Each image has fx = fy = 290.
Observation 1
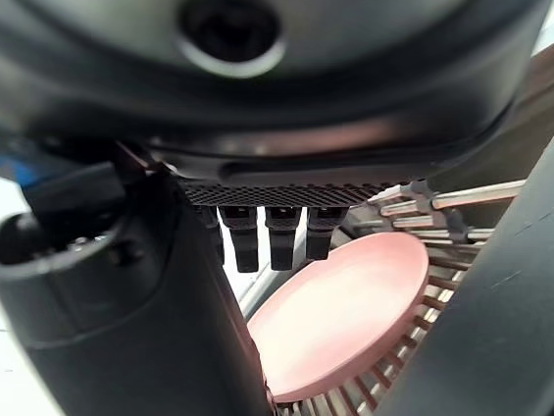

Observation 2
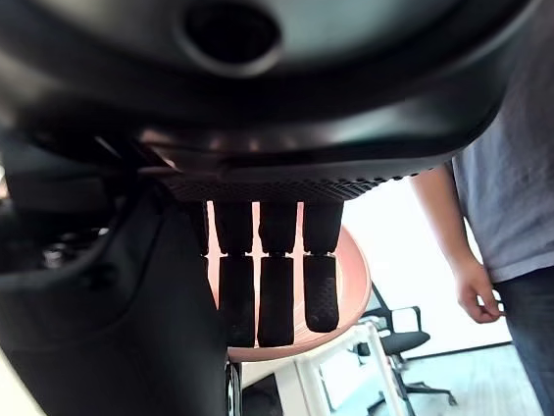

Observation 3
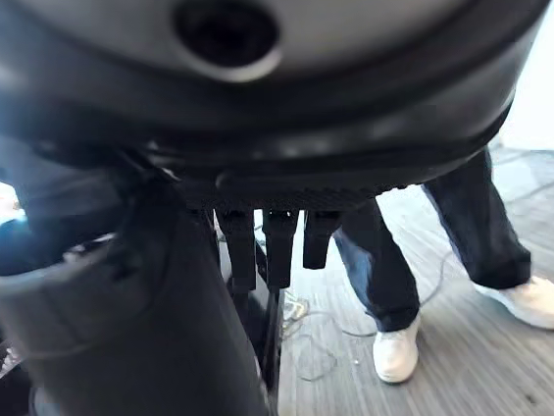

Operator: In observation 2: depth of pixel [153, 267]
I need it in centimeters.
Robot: The picture puts pixel [153, 267] at a depth of 5.3 centimeters.
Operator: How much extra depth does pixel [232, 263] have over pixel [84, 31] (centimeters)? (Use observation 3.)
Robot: Pixel [232, 263] sits deeper in the scene than pixel [84, 31], by 8.9 centimeters.
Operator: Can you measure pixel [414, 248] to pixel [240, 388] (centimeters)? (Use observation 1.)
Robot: Measured in 3D, the distance from pixel [414, 248] to pixel [240, 388] is 22.3 centimeters.
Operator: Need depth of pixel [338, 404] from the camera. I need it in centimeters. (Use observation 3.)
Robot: Pixel [338, 404] lies at roughly 75.2 centimeters from the camera.
